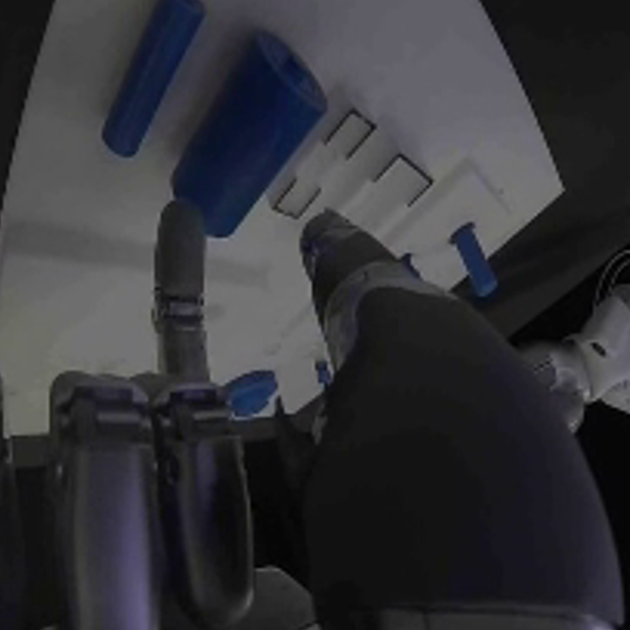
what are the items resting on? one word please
table
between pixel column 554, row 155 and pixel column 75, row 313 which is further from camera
Pixel column 554, row 155 is the farther one.
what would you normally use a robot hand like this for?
it's used for gripping and moving things around.
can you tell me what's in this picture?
a dark robot hand reaches over a pale surface with several blue pieces and some white blocky parts on it.
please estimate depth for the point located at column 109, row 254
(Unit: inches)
6.8 inches or so.
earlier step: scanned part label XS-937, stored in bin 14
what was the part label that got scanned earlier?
it was XS-937
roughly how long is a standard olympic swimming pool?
it's 50 metres long.
